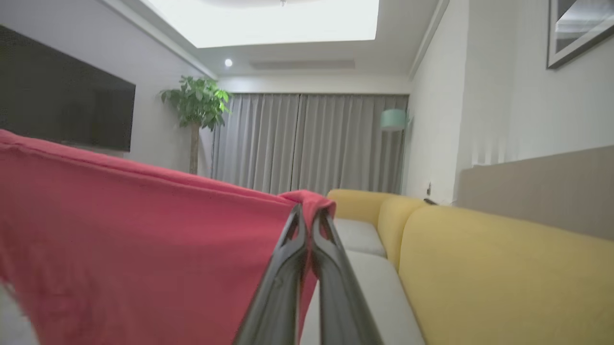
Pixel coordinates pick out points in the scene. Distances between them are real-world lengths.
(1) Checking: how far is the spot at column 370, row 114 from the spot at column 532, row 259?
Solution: I get 328.8 cm.
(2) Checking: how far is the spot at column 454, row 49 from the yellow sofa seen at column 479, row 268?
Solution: I get 173.2 cm.
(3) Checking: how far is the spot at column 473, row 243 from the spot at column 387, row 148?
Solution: I get 296.1 cm.
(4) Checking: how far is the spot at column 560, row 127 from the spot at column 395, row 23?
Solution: I get 193.0 cm.
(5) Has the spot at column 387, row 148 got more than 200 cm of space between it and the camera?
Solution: Yes
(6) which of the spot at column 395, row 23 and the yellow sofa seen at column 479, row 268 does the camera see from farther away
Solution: My answer is the spot at column 395, row 23.
